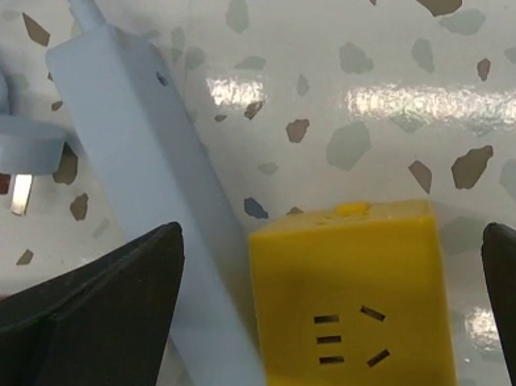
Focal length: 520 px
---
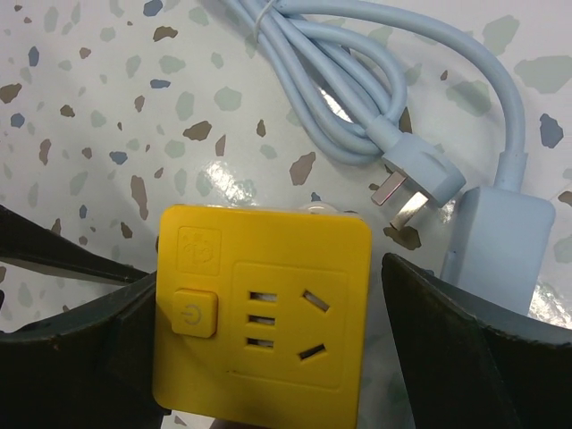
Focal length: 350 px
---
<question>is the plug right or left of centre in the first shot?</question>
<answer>left</answer>
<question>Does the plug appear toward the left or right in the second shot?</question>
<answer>right</answer>
